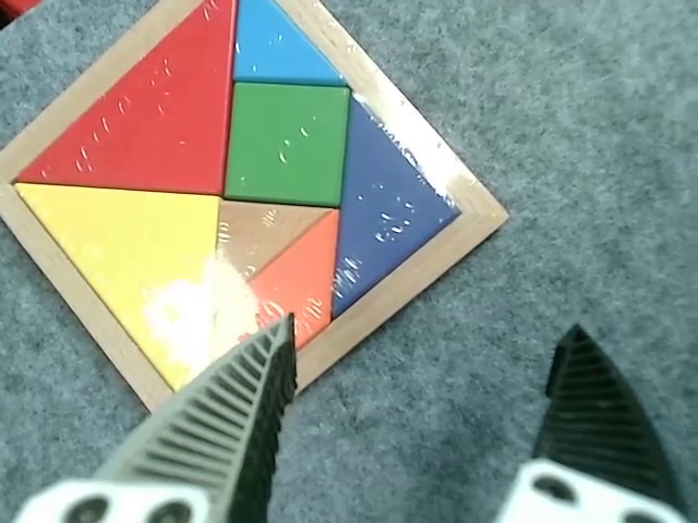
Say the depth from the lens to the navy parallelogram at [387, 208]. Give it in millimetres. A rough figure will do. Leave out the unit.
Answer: 186
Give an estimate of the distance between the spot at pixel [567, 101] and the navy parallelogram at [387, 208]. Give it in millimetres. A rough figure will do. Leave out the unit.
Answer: 74
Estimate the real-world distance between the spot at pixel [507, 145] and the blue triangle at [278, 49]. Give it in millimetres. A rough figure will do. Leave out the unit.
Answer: 94
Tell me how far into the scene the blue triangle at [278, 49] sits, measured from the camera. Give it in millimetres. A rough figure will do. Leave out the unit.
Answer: 189
